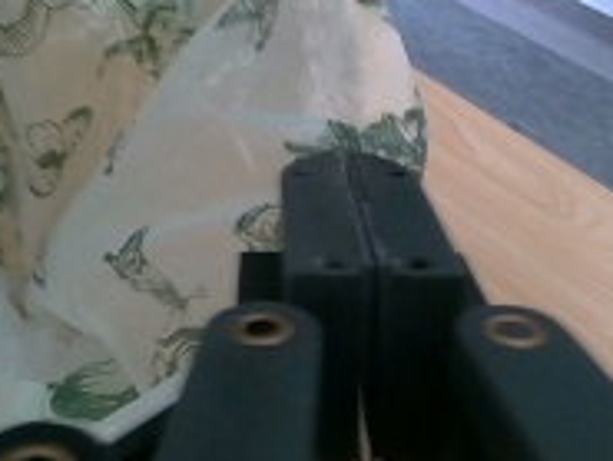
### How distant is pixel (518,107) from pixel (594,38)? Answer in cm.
About 35.4 cm.

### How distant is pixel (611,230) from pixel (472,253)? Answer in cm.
About 10.2 cm.

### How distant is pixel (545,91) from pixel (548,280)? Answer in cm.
About 129.3 cm.

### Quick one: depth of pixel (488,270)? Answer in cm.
About 45.6 cm.

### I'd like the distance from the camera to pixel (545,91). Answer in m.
About 1.637 m.

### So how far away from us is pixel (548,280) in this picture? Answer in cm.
About 45.5 cm.

